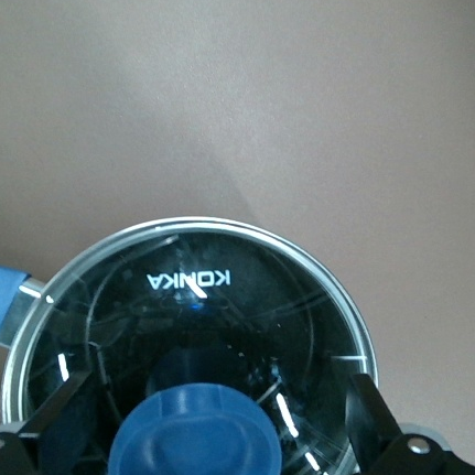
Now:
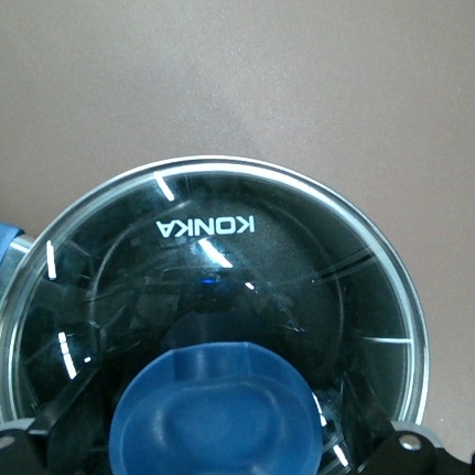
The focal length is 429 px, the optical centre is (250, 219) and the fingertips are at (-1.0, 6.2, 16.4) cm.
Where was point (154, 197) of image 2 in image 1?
[145, 253]
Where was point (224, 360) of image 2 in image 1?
[202, 398]
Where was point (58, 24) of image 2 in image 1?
[58, 76]
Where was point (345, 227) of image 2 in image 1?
[308, 276]
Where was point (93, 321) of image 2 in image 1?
[93, 342]
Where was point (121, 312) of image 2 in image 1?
[120, 335]
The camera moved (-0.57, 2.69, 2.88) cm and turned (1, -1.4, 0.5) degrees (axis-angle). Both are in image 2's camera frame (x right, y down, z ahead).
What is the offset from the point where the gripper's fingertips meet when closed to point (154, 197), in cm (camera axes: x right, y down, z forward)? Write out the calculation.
In image 1: (145, 253)
Lens distortion: small
With the camera's turn undone = (145, 253) rotated by (-1, 1.4, -0.5) degrees = (156, 261)
Parallax in y = 261 - 197 = 64 px
Pixels from centre = 261 - 219 = 42 px
Depth = (focal length * move down - pixels from centre * move ahead) / parallax = (429 * 2.69 - 42 * 2.88) / 64 = (1154.01 - 120.96) / 64 = 1033.05 / 64 = 16.1 cm
Right of the camera = (x - centre x) * depth / focal length = (154 - 250) * 16.1 / 429 = -3.6 cm
Down from the camera = (y - centre y) * depth / focal length = (197 - 219) * 16.1 / 429 = -0.8 cm
Offset = (right, down, depth) - fingertips = (-3.6, -0.8, 16.1) - (-1.0, 6.2, 16.4) = (-2.6, -7.0, -0.3) cm
Between the fingers? no
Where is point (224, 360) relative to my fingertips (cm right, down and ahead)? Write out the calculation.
In image 1: (202, 398)
Lens distortion: small
With the camera's turn undone = (202, 398) rotated by (-1, 1.4, -0.5) degrees = (214, 407)
Parallax in y = 407 - 360 = 47 px
Pixels from centre = 407 - 219 = 188 px
Depth = (focal length * move down - pixels from centre * move ahead) / parallax = (429 * 2.69 - 188 * 2.88) / 47 = (1154.01 - 541.44) / 47 = 612.57 / 47 = 13.0 cm
Right of the camera = (x - centre x) * depth / focal length = (224 - 250) * 13.0 / 429 = -0.8 cm
Down from the camera = (y - centre y) * depth / focal length = (360 - 219) * 13.0 / 429 = 4.3 cm
Offset = (right, down, depth) - fingertips = (-0.8, 4.3, 13.0) - (-1.0, 6.2, 16.4) = (0.2, -1.9, -3.4) cm
Between the fingers? no
